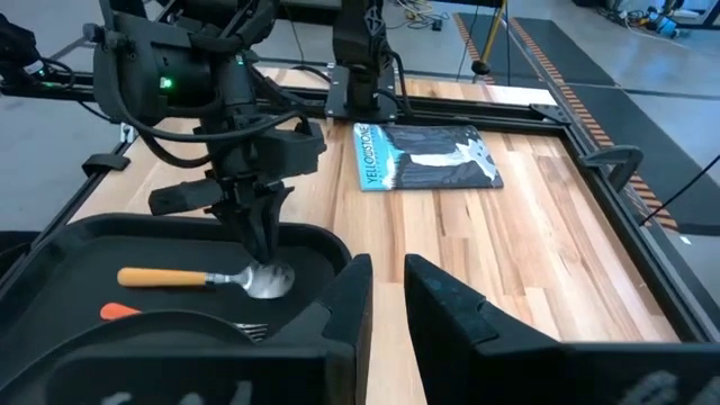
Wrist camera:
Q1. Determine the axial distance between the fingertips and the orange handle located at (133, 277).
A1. About 24.5 cm.

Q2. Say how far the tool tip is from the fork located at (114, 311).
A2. It's 38.0 cm.

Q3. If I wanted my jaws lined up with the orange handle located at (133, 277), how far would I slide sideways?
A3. 25.4 cm to the left.

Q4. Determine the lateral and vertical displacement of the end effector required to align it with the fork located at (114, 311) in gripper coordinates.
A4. It's 26.0 cm to the left and 17.7 cm down.

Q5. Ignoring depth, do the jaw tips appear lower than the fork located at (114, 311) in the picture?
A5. No.

